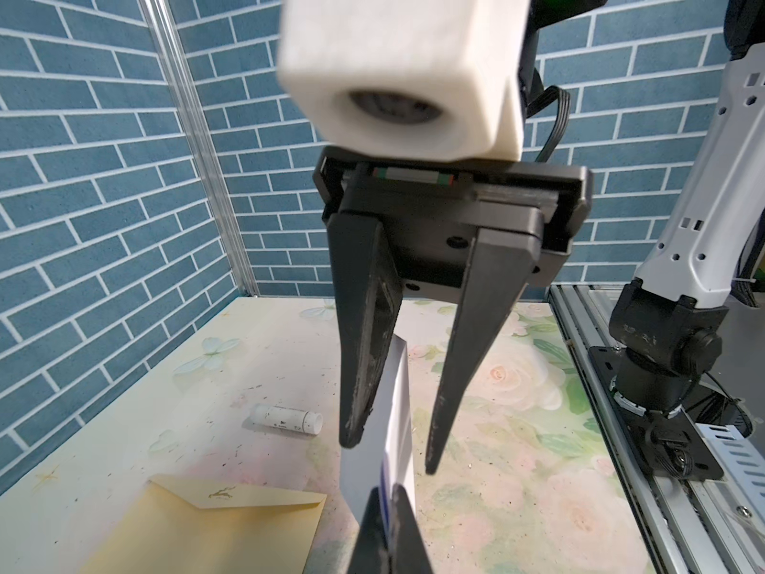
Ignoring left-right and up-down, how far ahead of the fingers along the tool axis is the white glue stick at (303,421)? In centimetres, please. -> Something like 25.4 centimetres.
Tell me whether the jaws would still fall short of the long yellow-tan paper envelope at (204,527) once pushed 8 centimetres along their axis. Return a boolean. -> True
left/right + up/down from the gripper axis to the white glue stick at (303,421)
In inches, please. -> To center the white glue stick at (303,421) on the tool axis, the gripper moves 4.0 inches to the left and 8.5 inches down.
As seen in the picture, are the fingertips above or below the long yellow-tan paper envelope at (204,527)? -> In the picture, the fingertips are above the long yellow-tan paper envelope at (204,527).
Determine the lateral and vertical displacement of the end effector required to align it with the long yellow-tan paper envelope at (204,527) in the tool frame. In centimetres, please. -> To center the long yellow-tan paper envelope at (204,527) on the tool axis, the gripper moves 18.8 centimetres to the left and 25.1 centimetres down.
